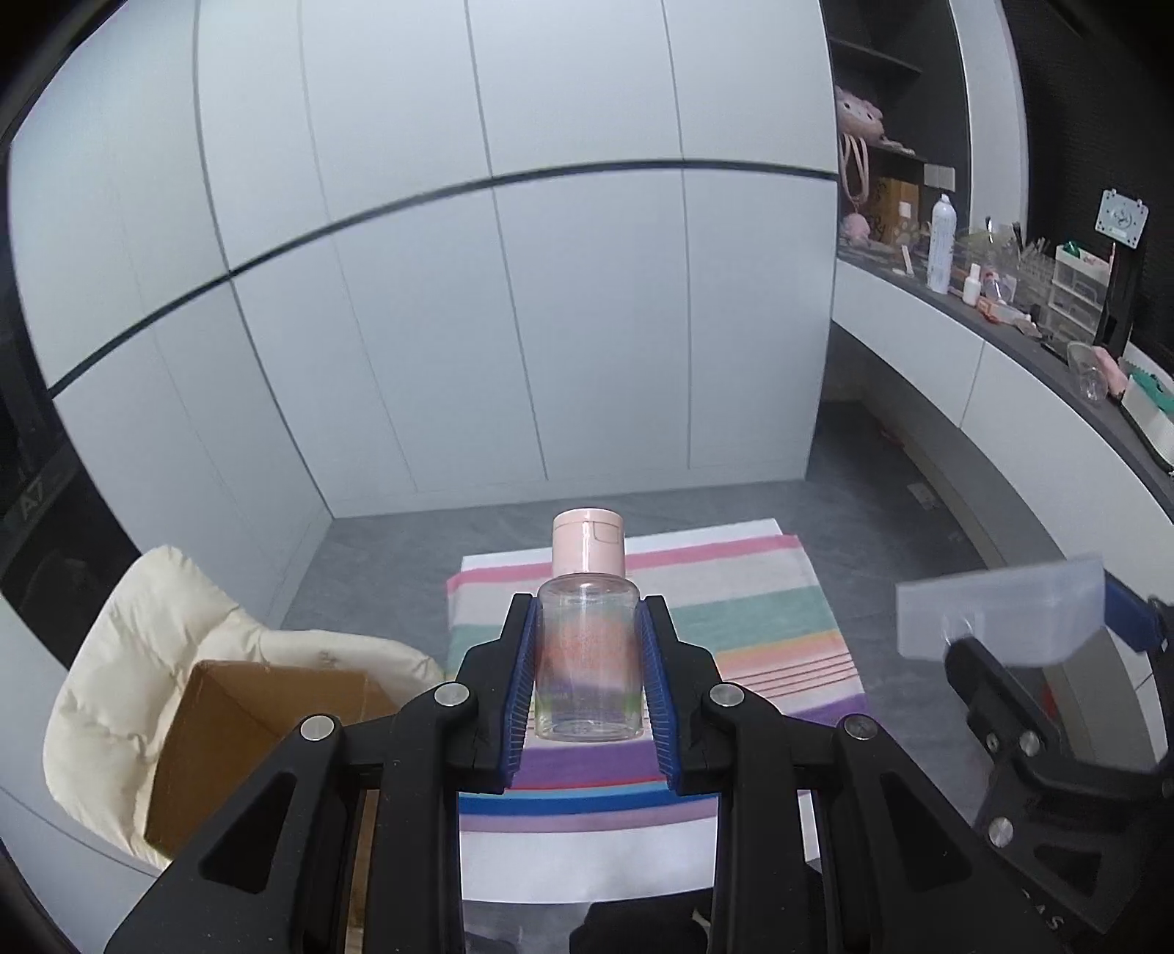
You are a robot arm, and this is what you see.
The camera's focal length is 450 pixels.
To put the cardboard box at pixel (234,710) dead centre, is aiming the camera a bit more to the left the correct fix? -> yes
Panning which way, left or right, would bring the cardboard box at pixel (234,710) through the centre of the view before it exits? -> left
